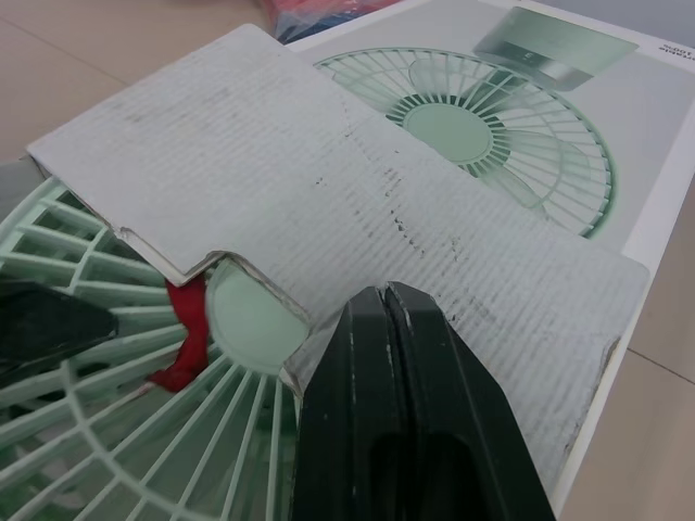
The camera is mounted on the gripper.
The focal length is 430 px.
range to the red strip near (x=194, y=342)	9.9 cm
pixel (x=567, y=322) depth value	10.2 cm
viewer distance to pixel (x=368, y=203)	11.9 cm
pixel (x=558, y=49) z-depth	18.6 cm
camera depth of pixel (x=169, y=479)	8.5 cm
pixel (x=603, y=335) camera depth	10.1 cm
depth of pixel (x=400, y=208)	11.9 cm
